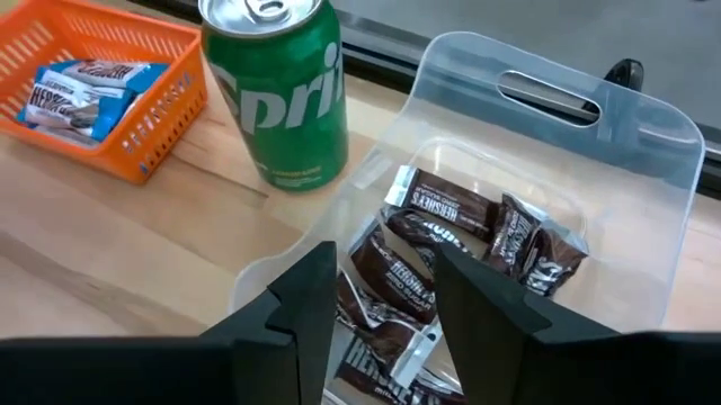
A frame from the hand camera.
Need depth of the spot at pixel (x=291, y=135) from the camera.
About 19 centimeters
Give me the depth of the spot at pixel (x=512, y=73).
About 22 centimeters
How far would I have to move to get from the spot at pixel (x=382, y=182) to the spot at pixel (x=585, y=152) in a straight line?
About 14 centimeters
How much is the distance from the spot at pixel (x=311, y=320) to the spot at pixel (x=512, y=73)?
About 20 centimeters
which of the spot at pixel (x=311, y=320) and the spot at pixel (x=287, y=37) does the camera see from farther away
The spot at pixel (x=287, y=37)
